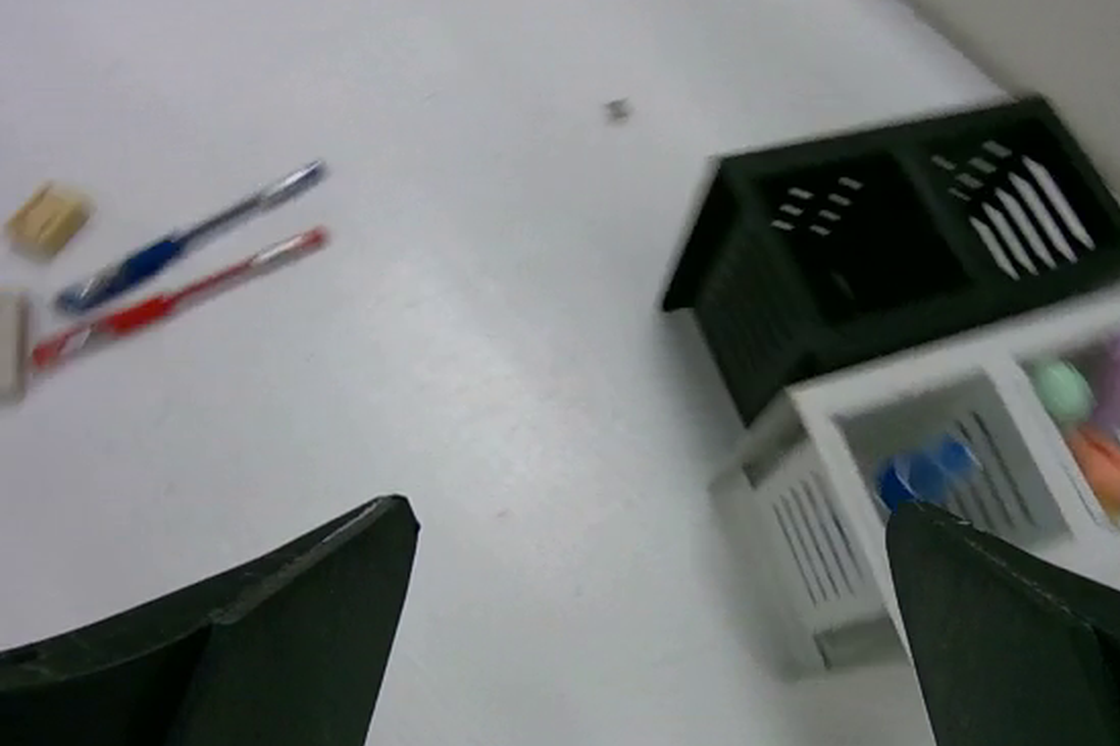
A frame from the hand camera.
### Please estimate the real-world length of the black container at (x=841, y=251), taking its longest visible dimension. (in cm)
20.5 centimetres

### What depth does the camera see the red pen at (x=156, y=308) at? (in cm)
39.5 centimetres

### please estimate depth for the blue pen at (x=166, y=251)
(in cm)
40.7 centimetres

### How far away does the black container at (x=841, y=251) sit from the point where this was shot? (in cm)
41.7 centimetres

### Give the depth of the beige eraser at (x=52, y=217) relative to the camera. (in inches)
15.7 inches

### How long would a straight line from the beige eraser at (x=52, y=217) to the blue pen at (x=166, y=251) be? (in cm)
5.5 centimetres

